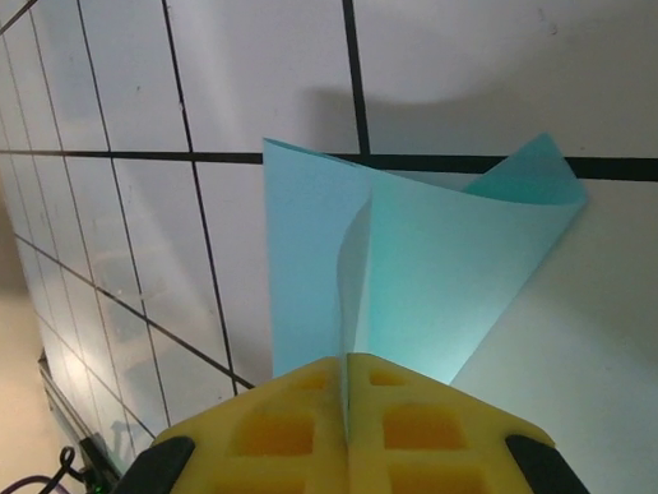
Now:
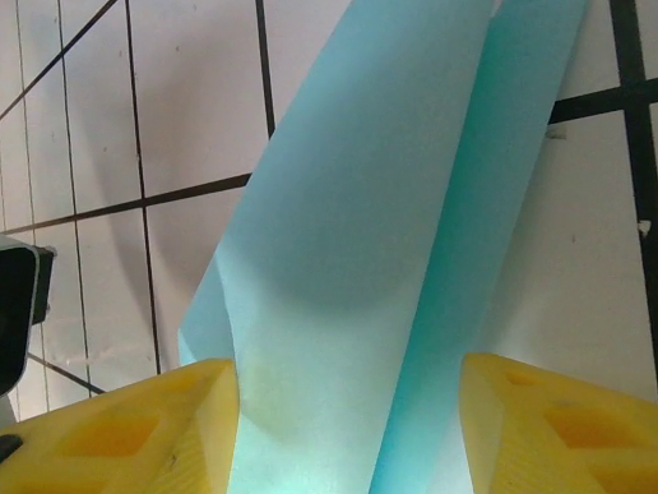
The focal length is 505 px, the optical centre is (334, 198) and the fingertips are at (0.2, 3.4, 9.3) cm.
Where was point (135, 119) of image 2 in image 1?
[174, 62]
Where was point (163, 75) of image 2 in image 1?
[207, 16]
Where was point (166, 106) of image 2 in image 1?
[213, 54]
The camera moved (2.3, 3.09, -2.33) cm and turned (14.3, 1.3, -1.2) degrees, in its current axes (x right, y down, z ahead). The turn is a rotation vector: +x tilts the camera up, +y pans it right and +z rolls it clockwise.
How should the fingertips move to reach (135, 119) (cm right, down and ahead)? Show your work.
In image 1: (174, 62)
Lens distortion: small
With the camera's turn undone = (174, 62) rotated by (-14.3, -1.3, 1.2) degrees = (169, 187)
Parallax in y = 187 - 119 = 68 px
Pixels from centre = 187 - 198 = -11 px
Depth = (focal length * move down - pixels from centre * move ahead) / parallax = (505 * 3.09 - (-11) * (-2.33)) / 68 = (1560.45 - 25.63) / 68 = 1534.82 / 68 = 22.6 cm
Right of the camera = (x - centre x) * depth / focal length = (135 - 334) * 22.6 / 505 = -8.9 cm
Down from the camera = (y - centre y) * depth / focal length = (119 - 198) * 22.6 / 505 = -3.5 cm
Offset = (right, down, depth) - fingertips = (-8.9, -3.5, 22.6) - (0.2, 3.4, 9.3) = (-9.1, -6.9, 13.3) cm
Would the fingertips close on that exact spot? no
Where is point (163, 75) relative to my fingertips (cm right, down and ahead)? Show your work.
In image 1: (207, 16)
Lens distortion: small
With the camera's turn undone = (207, 16) rotated by (-14.3, -1.3, 1.2) degrees = (205, 146)
Parallax in y = 146 - 75 = 71 px
Pixels from centre = 146 - 198 = -52 px
Depth = (focal length * move down - pixels from centre * move ahead) / parallax = (505 * 3.09 - (-52) * (-2.33)) / 71 = (1560.45 - 121.16) / 71 = 1439.29 / 71 = 20.3 cm
Right of the camera = (x - centre x) * depth / focal length = (163 - 334) * 20.3 / 505 = -6.9 cm
Down from the camera = (y - centre y) * depth / focal length = (75 - 198) * 20.3 / 505 = -4.9 cm
Offset = (right, down, depth) - fingertips = (-6.9, -4.9, 20.3) - (0.2, 3.4, 9.3) = (-7.1, -8.3, 11.0) cm
Would the fingertips close on that exact spot? no
